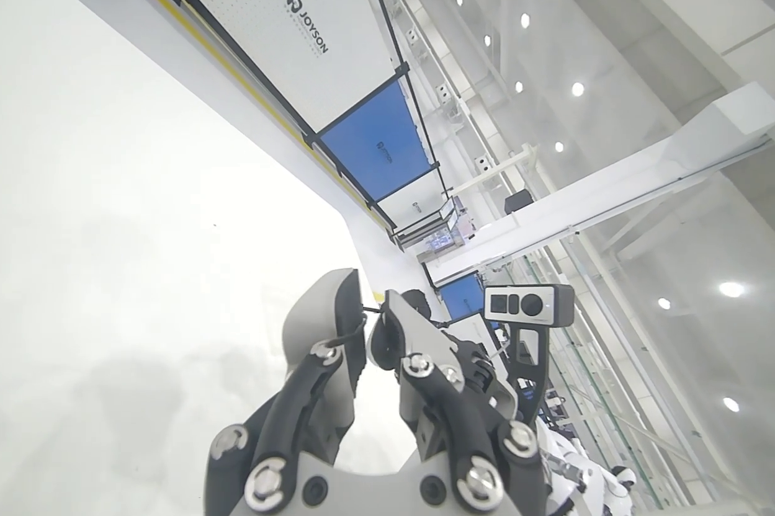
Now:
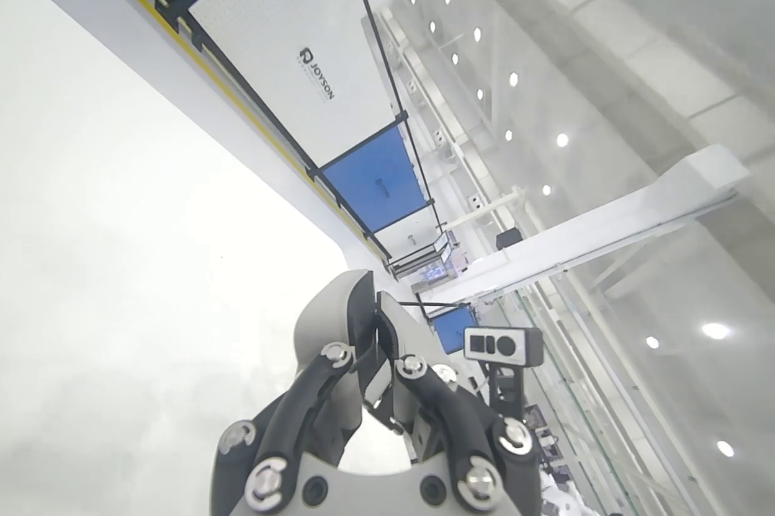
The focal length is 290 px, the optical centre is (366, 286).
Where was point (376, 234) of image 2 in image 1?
[380, 202]
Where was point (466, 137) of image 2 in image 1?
[472, 91]
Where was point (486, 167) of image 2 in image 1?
[494, 125]
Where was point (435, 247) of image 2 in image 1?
[441, 214]
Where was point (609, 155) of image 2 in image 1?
[627, 105]
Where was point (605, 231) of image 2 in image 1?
[621, 189]
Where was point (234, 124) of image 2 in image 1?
[223, 87]
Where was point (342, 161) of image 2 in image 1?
[341, 124]
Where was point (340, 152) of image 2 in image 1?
[338, 113]
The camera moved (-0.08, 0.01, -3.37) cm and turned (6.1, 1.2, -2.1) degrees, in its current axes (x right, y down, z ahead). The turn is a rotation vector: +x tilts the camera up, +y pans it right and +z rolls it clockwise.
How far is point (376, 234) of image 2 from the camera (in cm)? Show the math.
Match in image 1: (380, 202)
Lens distortion: small
Corrected for the turn = (380, 202) rotated by (-6.1, -1.2, 2.1) degrees = (376, 235)
Parallax in y = 235 - 234 = 1 px, too small to triangulate
Estimated depth ≈ 365.5 cm
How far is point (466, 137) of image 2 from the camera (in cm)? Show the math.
Match in image 1: (472, 91)
Lens distortion: small
Corrected for the turn = (472, 91) rotated by (-6.1, -1.2, 2.1) degrees = (465, 138)
Parallax in x = 465 - 466 = -1 px, too small to triangulate
Estimated depth ≈ 467.1 cm
